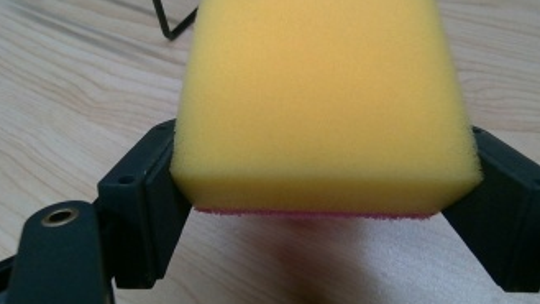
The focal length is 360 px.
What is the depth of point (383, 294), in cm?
12.4
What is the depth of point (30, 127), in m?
0.168
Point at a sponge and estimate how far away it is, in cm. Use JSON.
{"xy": [324, 128], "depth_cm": 7.7}
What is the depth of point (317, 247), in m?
0.134
